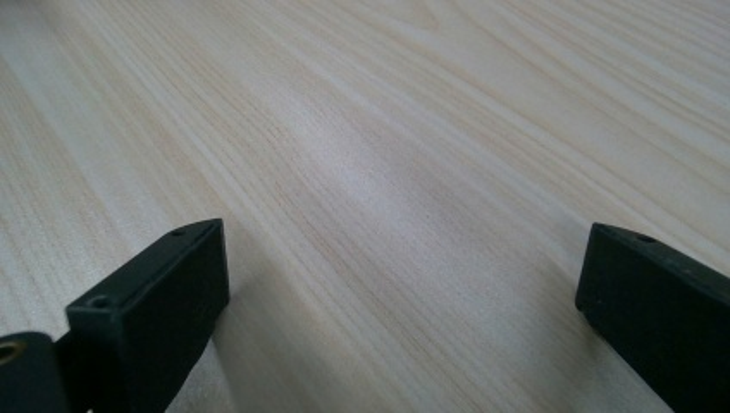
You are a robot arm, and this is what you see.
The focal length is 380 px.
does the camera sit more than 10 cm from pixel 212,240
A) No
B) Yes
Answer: A
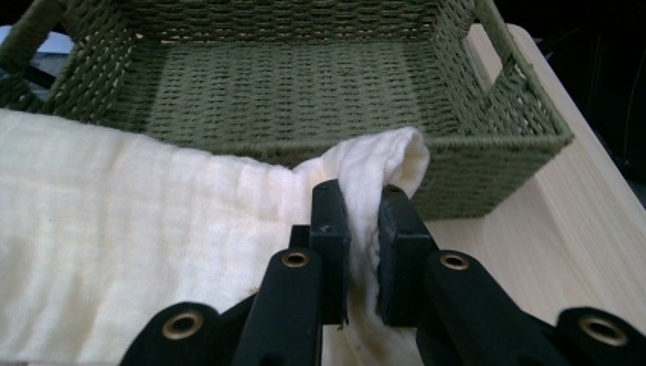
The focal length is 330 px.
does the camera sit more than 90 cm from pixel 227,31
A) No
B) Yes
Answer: A
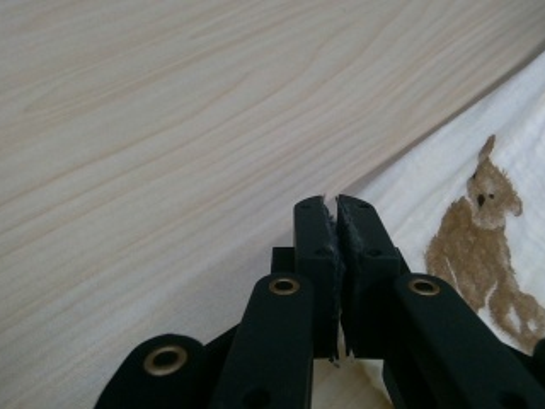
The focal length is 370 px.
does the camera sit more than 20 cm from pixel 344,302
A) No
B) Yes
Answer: A
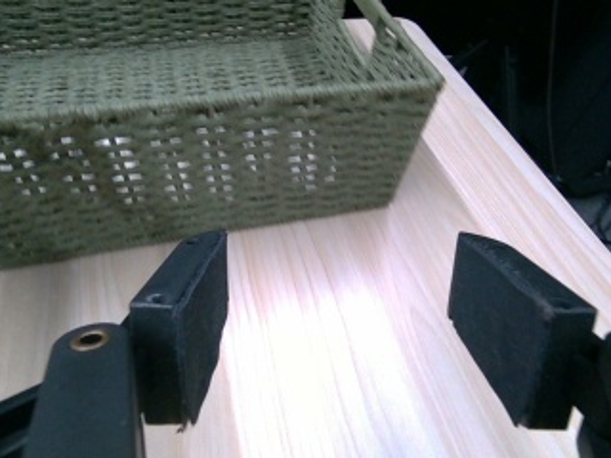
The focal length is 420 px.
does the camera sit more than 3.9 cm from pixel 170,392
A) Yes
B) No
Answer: A
